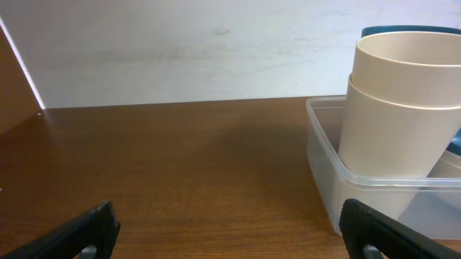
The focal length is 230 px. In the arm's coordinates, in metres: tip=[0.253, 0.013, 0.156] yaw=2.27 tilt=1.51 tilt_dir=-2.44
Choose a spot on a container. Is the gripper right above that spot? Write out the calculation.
Container: pixel (325, 173)
Going straight down, the gripper lands: below the image
Offset right in the image ≈ 0.107 m
Offset up in the image ≈ 0.149 m
Image right, in the arm's axes = (cos(yaw), sin(yaw)) = (cos(2.27), sin(2.27)) = (-0.644, 0.765)
Image up, in the arm's axes = (-sin(yaw), cos(yaw)) = (-0.765, -0.644)
Move = offset right × image right + offset up × image up = 0.107 × (-0.644, 0.765) + 0.149 × (-0.765, -0.644) = (-0.183, -0.014) m
Target = tip + move = (0.253, 0.013) + (-0.183, -0.014) = (0.070, -0.001) m
Length of the move = √((-0.183)² + (-0.014)²) = 0.184 m
Lined up (within 0.02 m)? 0.184 ≥ 0.02, so no
